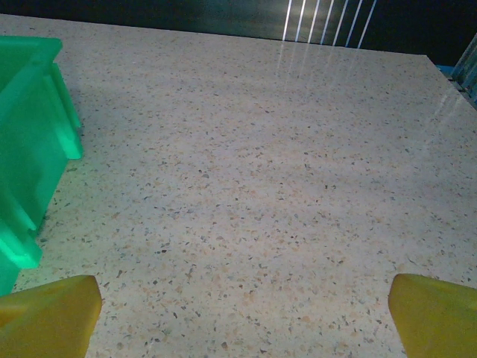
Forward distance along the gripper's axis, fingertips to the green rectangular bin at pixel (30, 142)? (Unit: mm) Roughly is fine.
About 89 millimetres.
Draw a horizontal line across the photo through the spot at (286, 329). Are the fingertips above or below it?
The fingertips appear above the spot at (286, 329) in the photo.
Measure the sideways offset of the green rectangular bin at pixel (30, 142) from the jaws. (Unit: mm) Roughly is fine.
Approximately 121 millimetres to the left.
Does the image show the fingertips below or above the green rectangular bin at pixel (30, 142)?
The fingertips appear below the green rectangular bin at pixel (30, 142) in the image.
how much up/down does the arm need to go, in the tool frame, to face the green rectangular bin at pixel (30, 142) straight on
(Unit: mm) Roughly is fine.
The green rectangular bin at pixel (30, 142) is 19 millimetres up.
